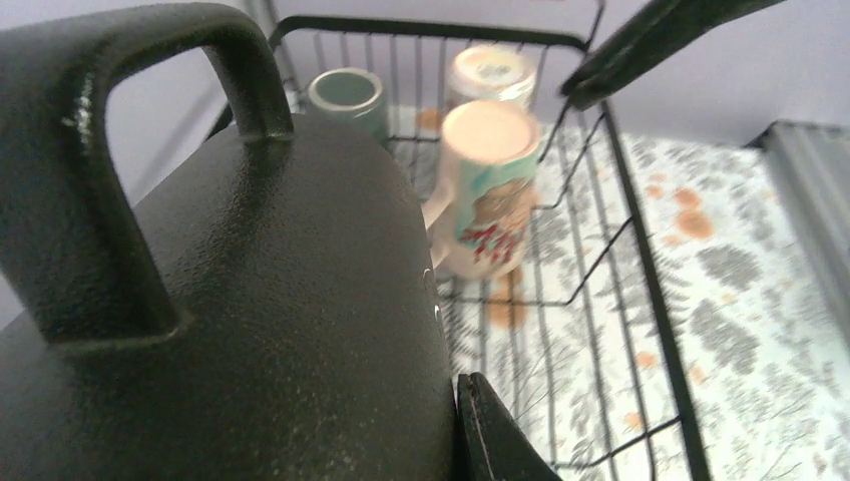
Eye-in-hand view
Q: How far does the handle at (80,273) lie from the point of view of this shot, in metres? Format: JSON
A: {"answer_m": 0.050}
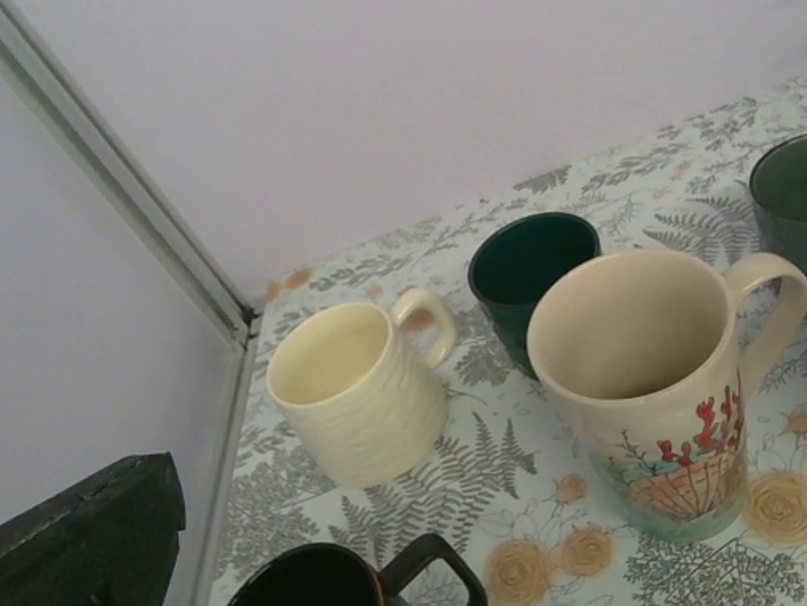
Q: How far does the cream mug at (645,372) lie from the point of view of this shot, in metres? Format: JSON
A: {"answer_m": 0.363}
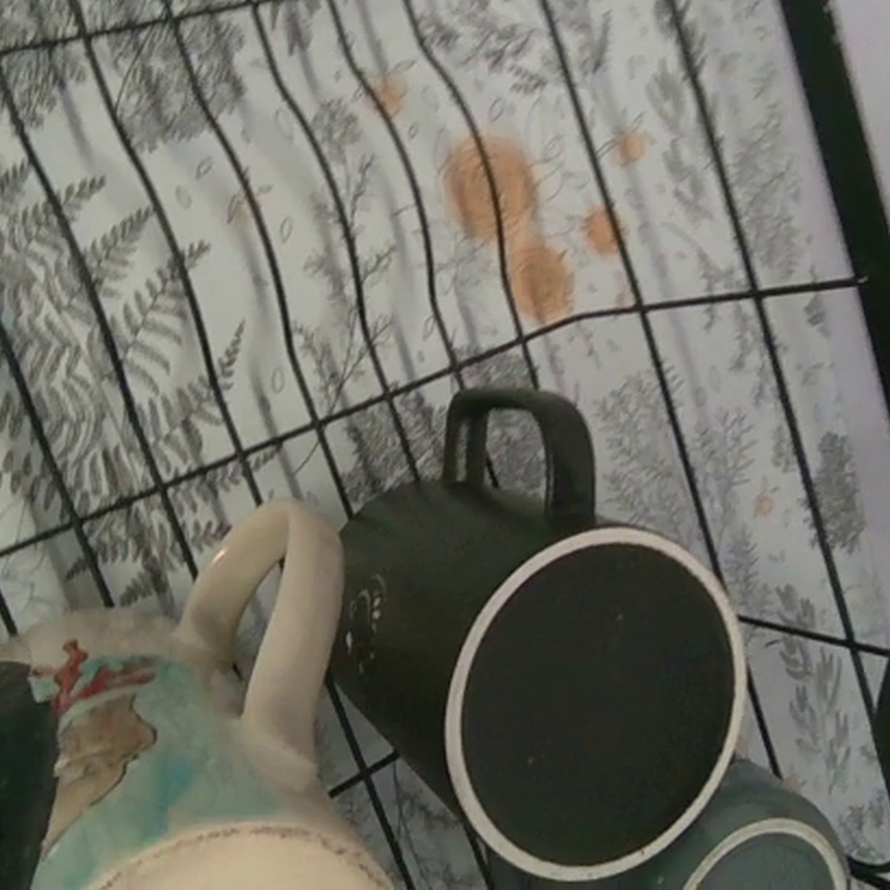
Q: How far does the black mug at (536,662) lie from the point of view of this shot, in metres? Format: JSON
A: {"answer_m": 0.213}
